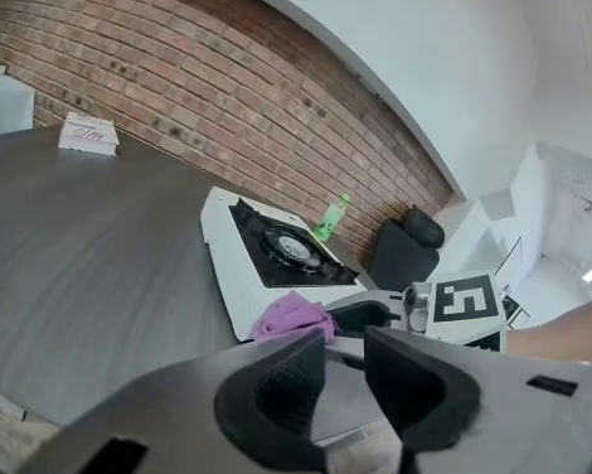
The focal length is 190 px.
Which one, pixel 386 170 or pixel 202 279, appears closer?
pixel 202 279

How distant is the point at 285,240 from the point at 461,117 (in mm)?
1098

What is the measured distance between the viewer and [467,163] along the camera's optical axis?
31.07 inches

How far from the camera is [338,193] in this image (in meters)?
0.906

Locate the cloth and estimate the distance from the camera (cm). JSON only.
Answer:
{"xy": [290, 315], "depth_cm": 18.5}

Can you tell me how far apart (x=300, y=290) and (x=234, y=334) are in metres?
0.106

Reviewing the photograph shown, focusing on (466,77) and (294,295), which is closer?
(294,295)

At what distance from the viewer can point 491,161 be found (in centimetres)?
80.6

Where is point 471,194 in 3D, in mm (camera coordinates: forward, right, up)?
(907, 1139, 291)

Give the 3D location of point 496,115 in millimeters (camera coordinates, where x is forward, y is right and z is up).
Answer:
(651, 1205, 799)

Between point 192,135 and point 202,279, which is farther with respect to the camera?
point 192,135

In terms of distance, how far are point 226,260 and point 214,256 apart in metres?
0.050

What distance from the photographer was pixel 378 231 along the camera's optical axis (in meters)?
1.071

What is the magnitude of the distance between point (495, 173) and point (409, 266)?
2.900 ft

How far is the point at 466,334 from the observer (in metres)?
0.090

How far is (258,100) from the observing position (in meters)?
0.659

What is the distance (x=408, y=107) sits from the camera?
62.1cm

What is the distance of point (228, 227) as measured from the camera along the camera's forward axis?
305 millimetres
